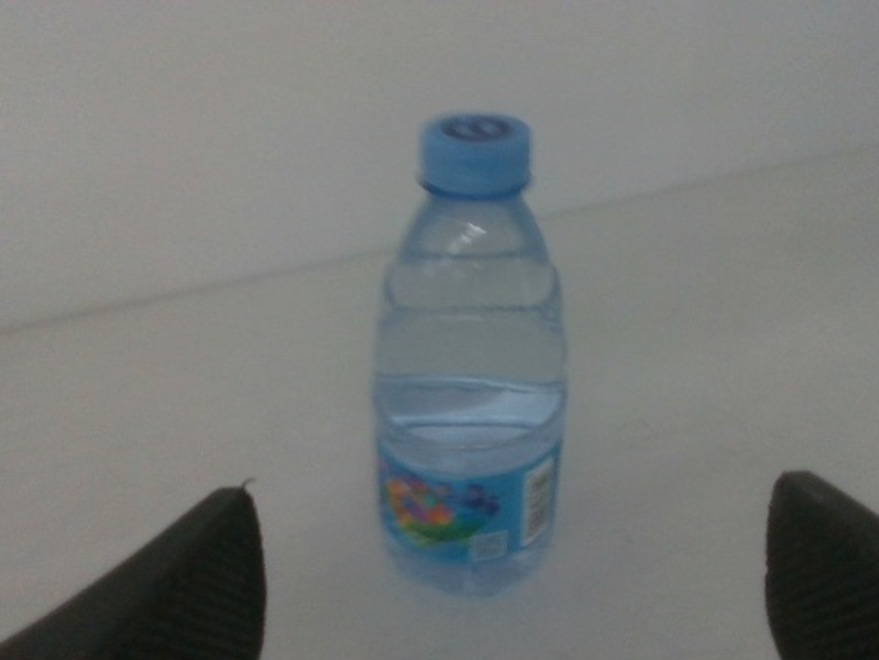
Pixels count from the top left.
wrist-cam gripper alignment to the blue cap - Left by 0.5 cm and up by 3.5 cm
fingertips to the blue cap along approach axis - 11.3 cm
